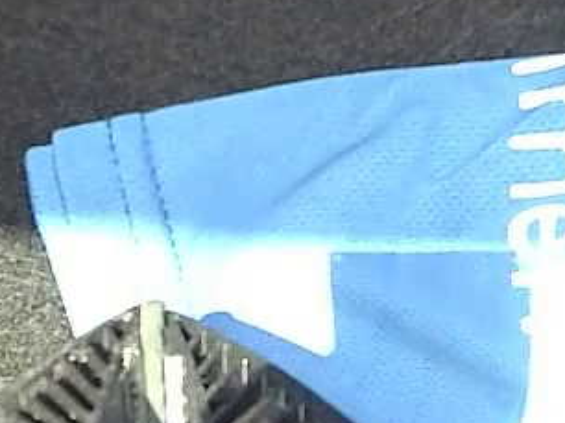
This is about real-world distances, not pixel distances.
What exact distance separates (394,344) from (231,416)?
0.053m

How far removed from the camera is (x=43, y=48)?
15.5 centimetres

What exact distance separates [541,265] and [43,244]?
94 millimetres

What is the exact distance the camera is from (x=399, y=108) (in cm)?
15.0

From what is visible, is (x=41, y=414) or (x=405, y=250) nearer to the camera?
(x=41, y=414)

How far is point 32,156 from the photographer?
0.159 m

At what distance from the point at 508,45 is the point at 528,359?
0.184 feet

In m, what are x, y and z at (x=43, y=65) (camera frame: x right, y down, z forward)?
(-0.045, -0.027, 0.156)

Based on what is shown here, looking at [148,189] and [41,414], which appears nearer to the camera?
[41,414]

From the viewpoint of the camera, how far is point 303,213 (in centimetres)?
15.1

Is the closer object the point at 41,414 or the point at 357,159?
the point at 41,414

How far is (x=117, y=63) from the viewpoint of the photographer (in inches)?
6.12

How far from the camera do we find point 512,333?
0.152 metres

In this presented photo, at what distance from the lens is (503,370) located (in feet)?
0.502

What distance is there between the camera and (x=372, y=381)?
0.154 meters

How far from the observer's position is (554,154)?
0.148 metres

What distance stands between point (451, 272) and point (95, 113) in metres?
0.072

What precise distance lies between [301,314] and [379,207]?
24mm

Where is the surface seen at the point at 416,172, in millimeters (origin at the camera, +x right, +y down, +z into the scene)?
(24, -7, 150)

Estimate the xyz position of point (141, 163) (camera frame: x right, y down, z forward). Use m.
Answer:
(-0.026, -0.009, 0.151)
